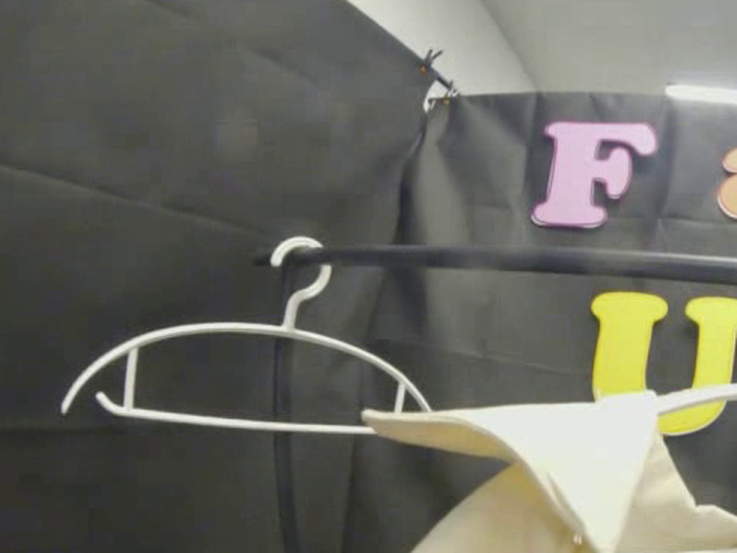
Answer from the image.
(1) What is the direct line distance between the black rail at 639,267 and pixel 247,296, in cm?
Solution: 87.7 centimeters
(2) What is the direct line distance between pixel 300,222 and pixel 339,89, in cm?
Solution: 43.4 centimeters
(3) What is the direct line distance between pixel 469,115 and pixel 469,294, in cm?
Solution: 69.6 centimeters
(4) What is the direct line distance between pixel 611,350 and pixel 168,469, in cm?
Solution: 97.0 centimeters
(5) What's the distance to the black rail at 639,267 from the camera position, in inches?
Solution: 10.5 inches
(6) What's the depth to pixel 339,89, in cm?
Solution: 123.3 centimeters
